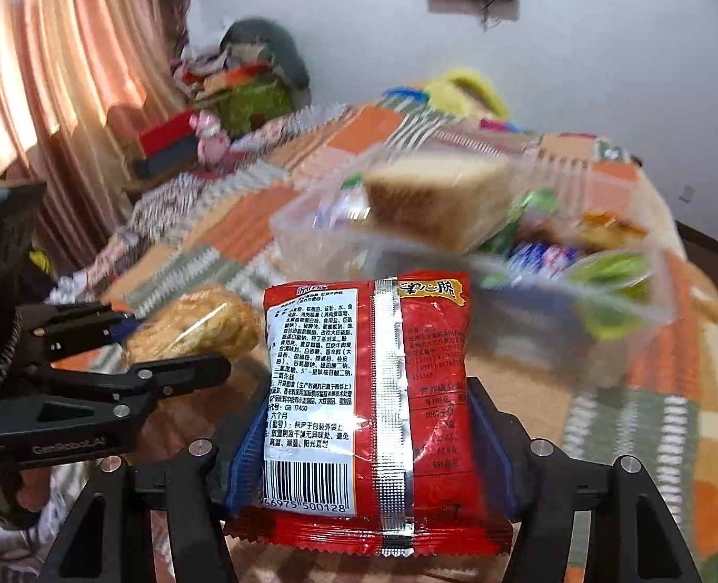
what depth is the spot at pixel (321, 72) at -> 146.4 cm or so.
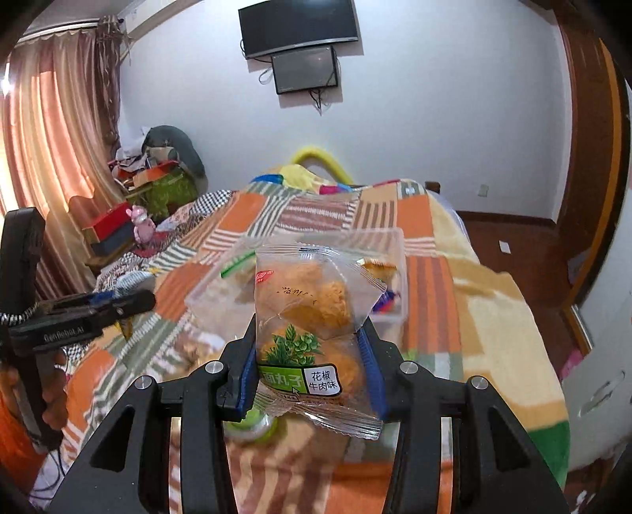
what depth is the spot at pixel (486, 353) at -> 19.2 cm or so.
